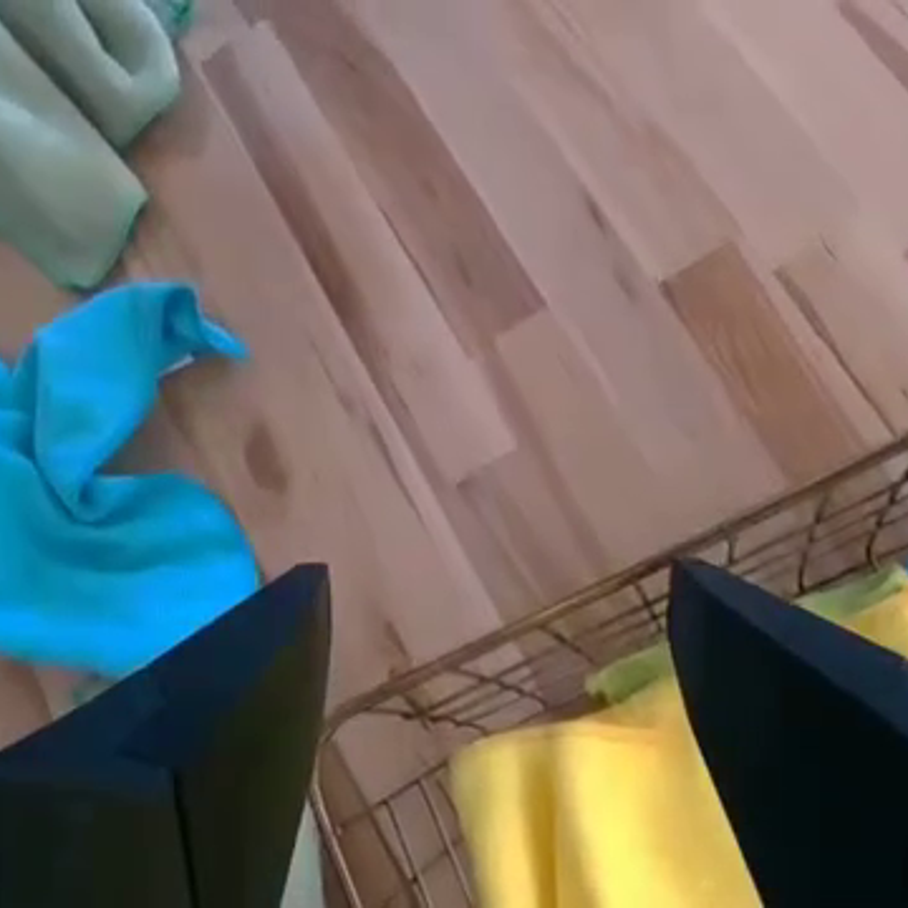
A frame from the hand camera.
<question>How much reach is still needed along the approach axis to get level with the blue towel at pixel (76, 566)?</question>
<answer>about 0.241 meters</answer>
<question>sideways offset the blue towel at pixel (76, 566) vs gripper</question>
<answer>0.174 meters to the left</answer>
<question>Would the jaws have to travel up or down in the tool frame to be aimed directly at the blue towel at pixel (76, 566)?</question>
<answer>down</answer>
